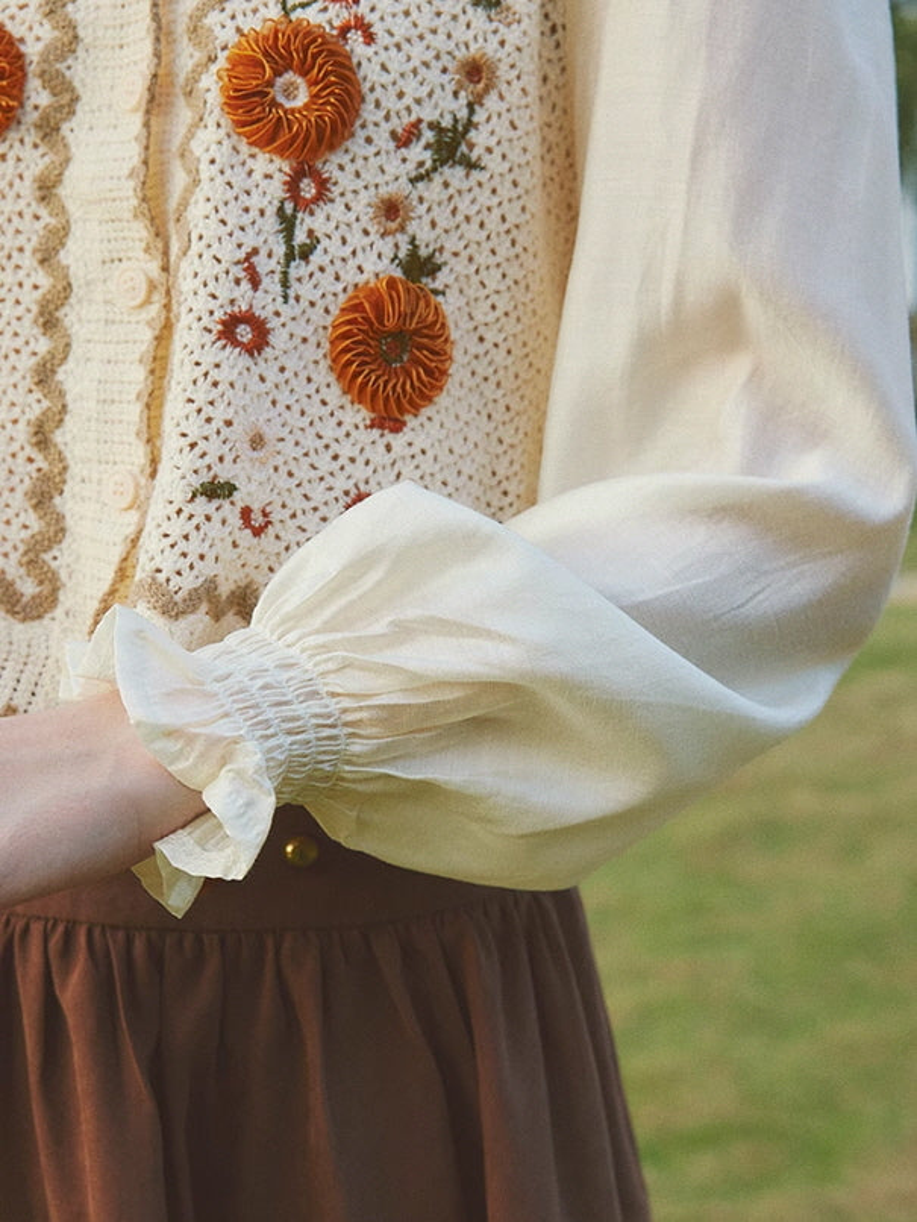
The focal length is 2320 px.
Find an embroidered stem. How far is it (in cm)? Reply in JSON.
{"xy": [293, 244], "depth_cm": 85.6}
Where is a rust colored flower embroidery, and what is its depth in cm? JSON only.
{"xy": [391, 349], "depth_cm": 86.6}
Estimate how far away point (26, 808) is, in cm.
75.9
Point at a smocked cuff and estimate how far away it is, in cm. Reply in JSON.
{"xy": [212, 737], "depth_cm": 76.7}
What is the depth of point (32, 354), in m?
0.906
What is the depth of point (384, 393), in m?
0.869
